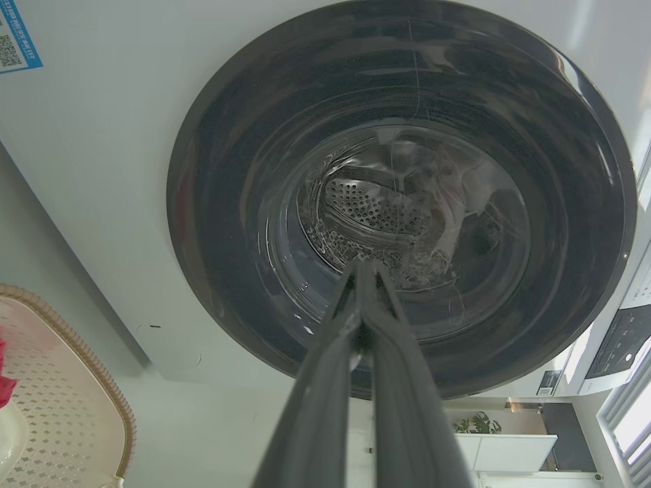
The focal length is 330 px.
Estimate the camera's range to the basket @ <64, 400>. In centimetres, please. 40.6 cm.
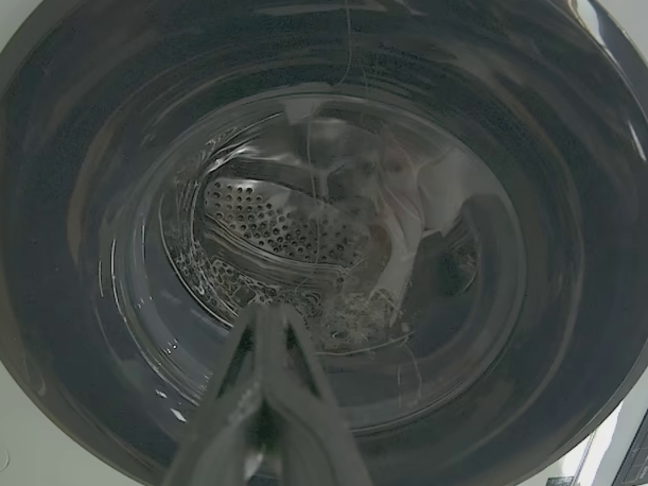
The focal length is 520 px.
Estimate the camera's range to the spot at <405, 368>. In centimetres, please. 46.3 cm.
